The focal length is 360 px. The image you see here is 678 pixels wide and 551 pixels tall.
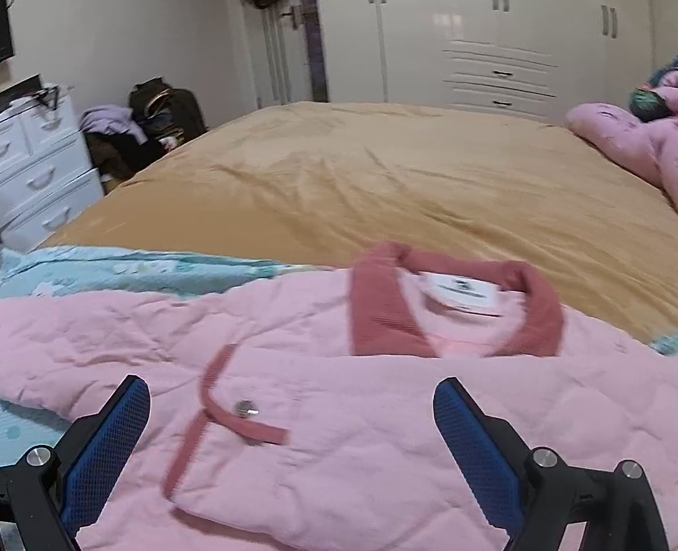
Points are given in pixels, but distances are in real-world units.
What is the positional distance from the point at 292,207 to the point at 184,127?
1.632m

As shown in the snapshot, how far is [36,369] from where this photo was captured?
11.26 inches

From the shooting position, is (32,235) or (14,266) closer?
(14,266)

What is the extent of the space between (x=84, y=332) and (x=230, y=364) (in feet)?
0.675

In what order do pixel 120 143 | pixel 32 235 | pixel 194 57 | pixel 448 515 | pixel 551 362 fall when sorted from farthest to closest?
pixel 194 57, pixel 120 143, pixel 32 235, pixel 551 362, pixel 448 515

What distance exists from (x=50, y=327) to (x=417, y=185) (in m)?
0.660

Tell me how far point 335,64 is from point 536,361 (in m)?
2.424

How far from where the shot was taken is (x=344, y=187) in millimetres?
669

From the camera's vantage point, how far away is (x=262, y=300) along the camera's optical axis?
0.365m

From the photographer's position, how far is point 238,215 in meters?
0.597

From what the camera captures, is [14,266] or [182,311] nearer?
[182,311]

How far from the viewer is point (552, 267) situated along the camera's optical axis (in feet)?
1.470

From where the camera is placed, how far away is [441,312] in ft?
1.156

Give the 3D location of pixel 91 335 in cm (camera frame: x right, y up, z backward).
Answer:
(-27.1, -6.6, -32.4)

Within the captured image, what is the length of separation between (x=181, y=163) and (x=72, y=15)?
1.527 metres

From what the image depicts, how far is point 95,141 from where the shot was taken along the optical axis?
127.2 cm

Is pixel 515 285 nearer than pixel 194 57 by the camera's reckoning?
Yes

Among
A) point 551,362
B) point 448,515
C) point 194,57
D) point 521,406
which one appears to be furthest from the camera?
point 194,57

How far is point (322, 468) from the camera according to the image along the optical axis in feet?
0.660

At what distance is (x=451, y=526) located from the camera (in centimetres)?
16.2

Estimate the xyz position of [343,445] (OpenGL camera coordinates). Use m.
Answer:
(0.005, -0.109, -0.214)

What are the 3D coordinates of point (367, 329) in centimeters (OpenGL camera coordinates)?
(2.6, -4.8, -32.3)

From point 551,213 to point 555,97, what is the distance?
1958mm
